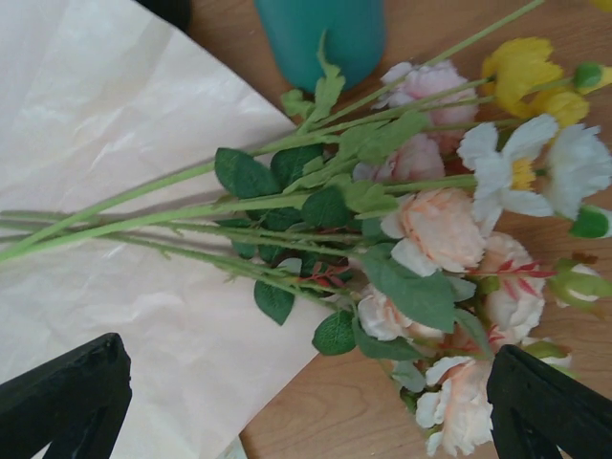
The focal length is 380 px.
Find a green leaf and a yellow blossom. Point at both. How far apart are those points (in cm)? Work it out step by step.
Green leaf: at (274, 301), depth ≈ 29.3 cm
Yellow blossom: at (519, 66), depth ≈ 23.3 cm
Difference across the image ≈ 22.5 cm
Depth difference = 29.3 - 23.3 = 6.0 cm
Total distance = √(difference across the image² + depth difference²) = √(22.5² + 6.0²) = 23.3 cm
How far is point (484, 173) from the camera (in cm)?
19.5
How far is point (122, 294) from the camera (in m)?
0.322
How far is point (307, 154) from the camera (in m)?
0.281
